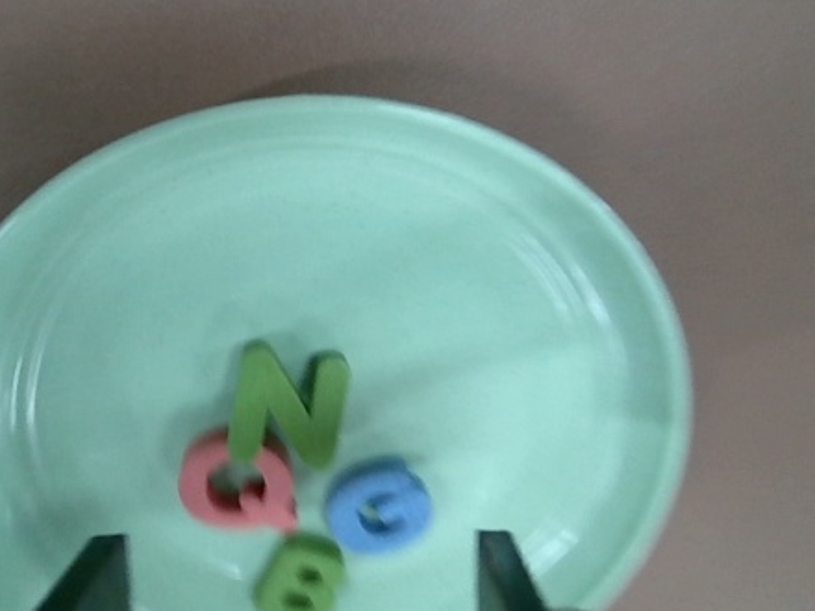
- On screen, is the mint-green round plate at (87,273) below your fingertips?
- no
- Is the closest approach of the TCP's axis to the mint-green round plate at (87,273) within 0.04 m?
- no
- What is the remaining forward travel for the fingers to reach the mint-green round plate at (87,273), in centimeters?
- 2.2 cm
